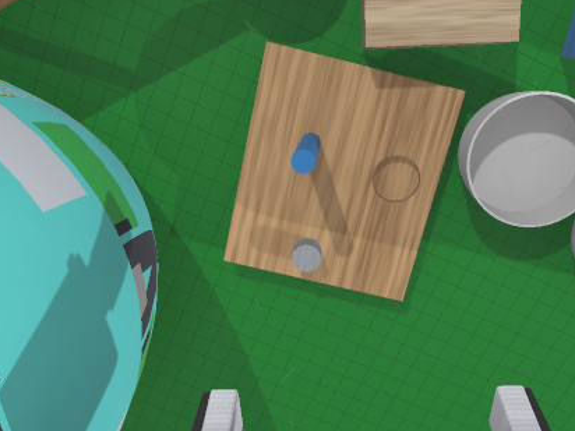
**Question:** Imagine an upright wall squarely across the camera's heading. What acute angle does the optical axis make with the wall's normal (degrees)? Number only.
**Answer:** 73

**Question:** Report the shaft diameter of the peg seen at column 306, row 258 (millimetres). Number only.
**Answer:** 13

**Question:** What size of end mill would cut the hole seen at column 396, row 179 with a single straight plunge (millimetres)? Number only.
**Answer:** 22

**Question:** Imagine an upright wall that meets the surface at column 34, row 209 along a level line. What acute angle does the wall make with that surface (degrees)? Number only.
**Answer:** 2

